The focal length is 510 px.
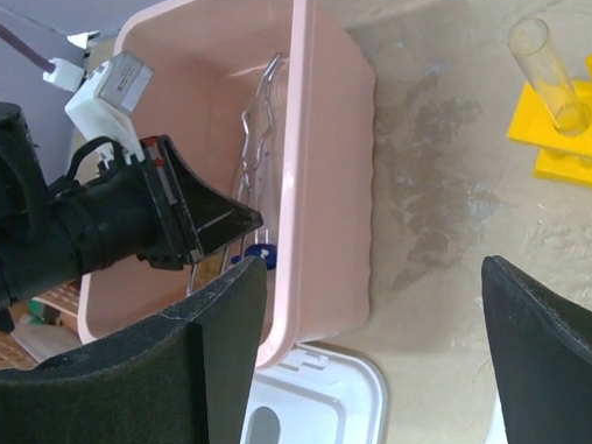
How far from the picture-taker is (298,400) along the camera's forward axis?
1.471 ft

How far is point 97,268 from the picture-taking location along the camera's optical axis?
0.368 meters

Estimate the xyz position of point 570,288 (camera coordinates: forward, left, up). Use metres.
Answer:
(0.337, -0.196, -0.048)

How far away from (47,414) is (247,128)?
515 millimetres

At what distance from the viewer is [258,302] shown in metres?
0.140

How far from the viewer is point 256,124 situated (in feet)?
1.810

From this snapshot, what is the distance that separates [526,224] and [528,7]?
0.183 meters

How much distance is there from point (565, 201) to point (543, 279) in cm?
6.0

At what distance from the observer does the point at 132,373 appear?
0.241ft

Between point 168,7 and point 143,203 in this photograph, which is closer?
point 143,203

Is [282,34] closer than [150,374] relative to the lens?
No

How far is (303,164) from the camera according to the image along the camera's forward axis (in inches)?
12.96

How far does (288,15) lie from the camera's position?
415 millimetres

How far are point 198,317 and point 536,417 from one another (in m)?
0.068

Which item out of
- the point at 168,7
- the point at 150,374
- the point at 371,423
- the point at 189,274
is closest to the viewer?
the point at 150,374

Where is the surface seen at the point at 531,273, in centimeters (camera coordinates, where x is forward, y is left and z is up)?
(35.6, -17.6, -3.9)

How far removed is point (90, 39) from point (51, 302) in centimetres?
44.3

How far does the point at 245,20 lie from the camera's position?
42.7cm

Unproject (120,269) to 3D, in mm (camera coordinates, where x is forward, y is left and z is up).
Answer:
(455, 145, -40)

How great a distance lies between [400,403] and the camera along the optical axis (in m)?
0.404

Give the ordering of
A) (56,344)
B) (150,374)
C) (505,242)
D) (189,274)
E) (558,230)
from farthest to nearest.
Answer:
(56,344)
(189,274)
(505,242)
(558,230)
(150,374)

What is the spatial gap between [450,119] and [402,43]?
0.313ft

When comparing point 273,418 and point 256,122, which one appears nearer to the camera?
point 273,418
